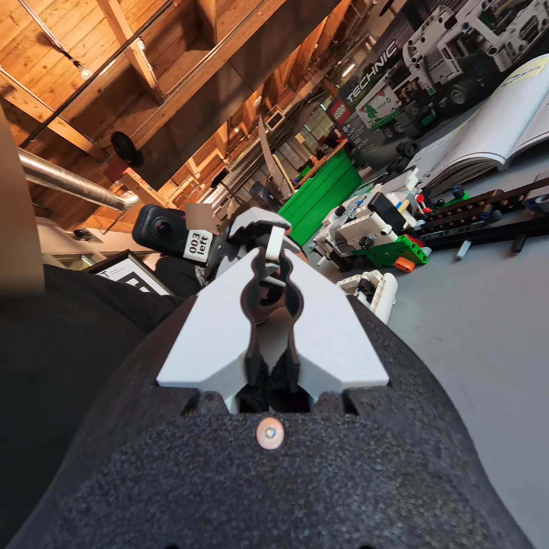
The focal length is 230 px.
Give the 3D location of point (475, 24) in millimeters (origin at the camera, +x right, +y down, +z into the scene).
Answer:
(281, -348, 321)

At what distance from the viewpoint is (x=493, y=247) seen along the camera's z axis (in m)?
0.161

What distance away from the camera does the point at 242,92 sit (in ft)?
12.744

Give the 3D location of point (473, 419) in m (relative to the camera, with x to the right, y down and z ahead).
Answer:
(0.090, 0.066, 0.105)

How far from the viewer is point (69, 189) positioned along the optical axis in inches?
104.47

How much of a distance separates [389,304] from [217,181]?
183.21 inches

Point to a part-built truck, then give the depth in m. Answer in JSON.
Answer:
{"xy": [365, 234], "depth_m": 0.222}

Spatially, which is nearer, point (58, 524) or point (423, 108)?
point (58, 524)

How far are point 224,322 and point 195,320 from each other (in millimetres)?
11

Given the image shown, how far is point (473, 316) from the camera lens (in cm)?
13.8

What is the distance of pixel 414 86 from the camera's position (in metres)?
0.409

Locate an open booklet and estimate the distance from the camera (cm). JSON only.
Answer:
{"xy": [490, 124], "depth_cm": 23.5}

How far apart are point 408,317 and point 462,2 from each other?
454 millimetres

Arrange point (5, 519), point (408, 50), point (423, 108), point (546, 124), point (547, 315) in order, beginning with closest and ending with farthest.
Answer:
point (547, 315) < point (5, 519) < point (546, 124) < point (408, 50) < point (423, 108)

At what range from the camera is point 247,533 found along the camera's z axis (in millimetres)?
38

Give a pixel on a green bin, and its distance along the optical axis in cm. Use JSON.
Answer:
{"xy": [321, 190], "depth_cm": 59.8}

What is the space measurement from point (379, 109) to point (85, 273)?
0.615 meters

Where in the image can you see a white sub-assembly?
(376,288)

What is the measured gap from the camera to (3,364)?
203mm

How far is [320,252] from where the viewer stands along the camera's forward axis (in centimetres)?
29.8

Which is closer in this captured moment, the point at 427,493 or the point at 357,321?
the point at 427,493
